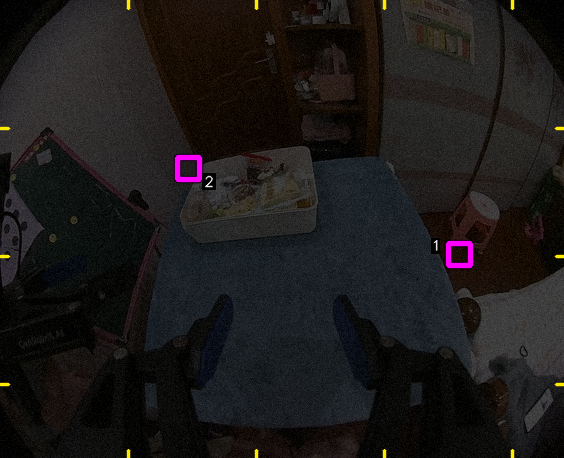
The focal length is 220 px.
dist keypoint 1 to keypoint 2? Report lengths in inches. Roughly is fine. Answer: approx. 82 inches
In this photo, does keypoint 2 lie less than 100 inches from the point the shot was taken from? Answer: yes
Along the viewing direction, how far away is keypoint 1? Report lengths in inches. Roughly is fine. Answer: approx. 41 inches
